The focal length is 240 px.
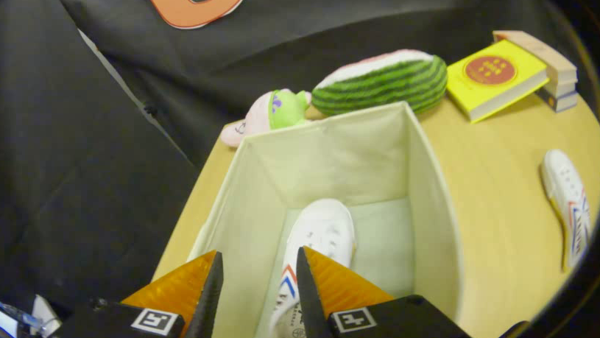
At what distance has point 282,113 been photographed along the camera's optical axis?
417 mm

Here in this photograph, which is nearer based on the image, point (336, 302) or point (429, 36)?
point (336, 302)

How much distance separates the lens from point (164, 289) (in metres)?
0.087

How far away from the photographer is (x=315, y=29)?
0.523m

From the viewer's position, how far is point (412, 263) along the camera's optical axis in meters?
0.234

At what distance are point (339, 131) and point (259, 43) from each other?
486 millimetres

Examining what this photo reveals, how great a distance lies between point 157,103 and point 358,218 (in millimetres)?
775

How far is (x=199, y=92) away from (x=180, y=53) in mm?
162

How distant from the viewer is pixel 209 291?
0.307 feet

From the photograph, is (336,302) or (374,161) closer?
(336,302)

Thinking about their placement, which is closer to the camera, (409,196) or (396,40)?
(409,196)

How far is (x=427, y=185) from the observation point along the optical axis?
19.3 cm

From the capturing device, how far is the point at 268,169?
0.301 metres

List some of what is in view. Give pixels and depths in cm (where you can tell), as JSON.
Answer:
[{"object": "watermelon plush", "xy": [380, 82], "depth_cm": 36.6}, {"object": "pink-green plush toy", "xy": [270, 110], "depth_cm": 42.1}, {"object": "cream fabric storage box", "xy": [428, 184], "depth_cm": 18.7}, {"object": "yellow book", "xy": [493, 77]}]

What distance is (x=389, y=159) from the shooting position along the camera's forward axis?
26.3 cm

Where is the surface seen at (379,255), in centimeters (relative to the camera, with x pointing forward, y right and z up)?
(25.9, 10.0, -11.9)

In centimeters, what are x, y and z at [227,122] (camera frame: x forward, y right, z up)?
(75.9, -24.3, 18.0)

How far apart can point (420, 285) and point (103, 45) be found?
103.6 centimetres
